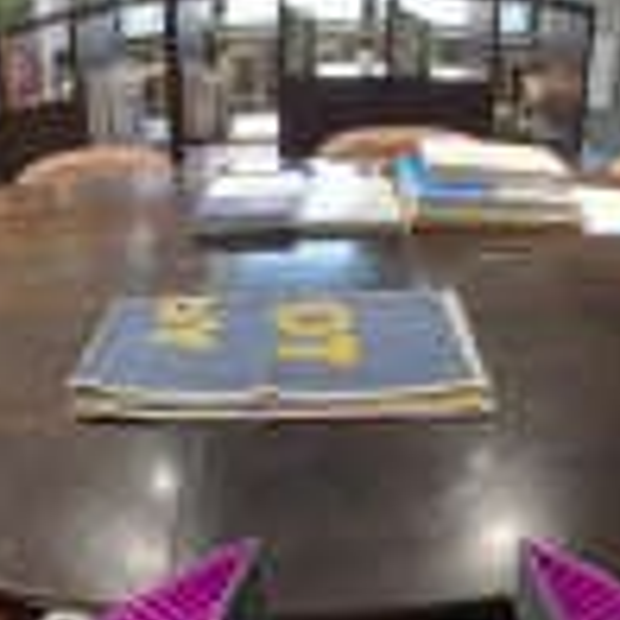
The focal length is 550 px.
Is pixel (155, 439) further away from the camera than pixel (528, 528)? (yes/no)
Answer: yes
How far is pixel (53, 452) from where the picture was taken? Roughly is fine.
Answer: 16in
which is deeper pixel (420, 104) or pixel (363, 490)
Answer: pixel (420, 104)
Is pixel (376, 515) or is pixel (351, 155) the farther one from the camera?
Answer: pixel (351, 155)
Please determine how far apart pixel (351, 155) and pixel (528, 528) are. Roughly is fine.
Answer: 38in
